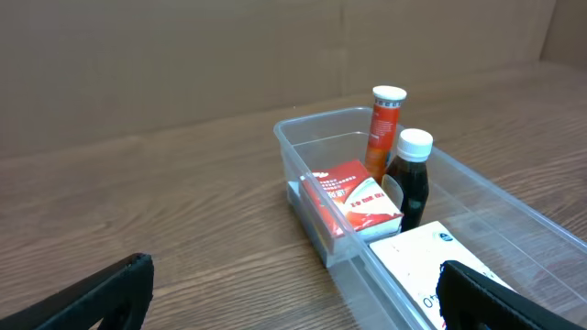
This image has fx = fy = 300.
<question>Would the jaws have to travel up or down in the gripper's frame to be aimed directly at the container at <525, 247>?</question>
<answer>Shift down.</answer>
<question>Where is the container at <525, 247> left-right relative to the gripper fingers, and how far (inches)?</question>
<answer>From here, 7.1 inches to the right.</answer>
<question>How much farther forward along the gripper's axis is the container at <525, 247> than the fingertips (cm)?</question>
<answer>About 11.0 centimeters, forward only.</answer>
